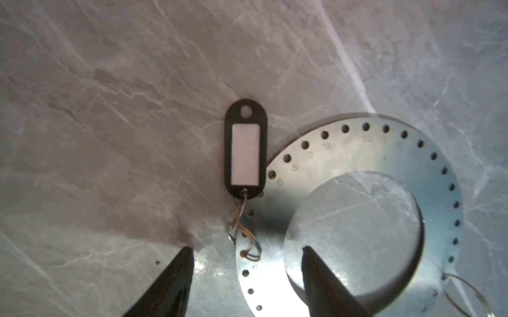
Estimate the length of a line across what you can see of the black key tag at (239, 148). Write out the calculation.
Real size ≈ 2.2 cm
Opposite edges: (224, 148), (266, 149)
Size in pixels = √((266 - 224)² + (149 - 148)²) = 42 px
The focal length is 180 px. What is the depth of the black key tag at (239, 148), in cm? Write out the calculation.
Depth = focal length · real size / size in pixels = 180 · 2.2 / 42 = 9.4 cm
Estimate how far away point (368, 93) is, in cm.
9.5
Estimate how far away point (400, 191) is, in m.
0.105
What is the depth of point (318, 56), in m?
0.091
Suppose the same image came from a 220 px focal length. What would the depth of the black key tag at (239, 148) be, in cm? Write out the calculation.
Depth = focal length · real size / size in pixels = 220 · 2.2 / 42 = 11.5 cm
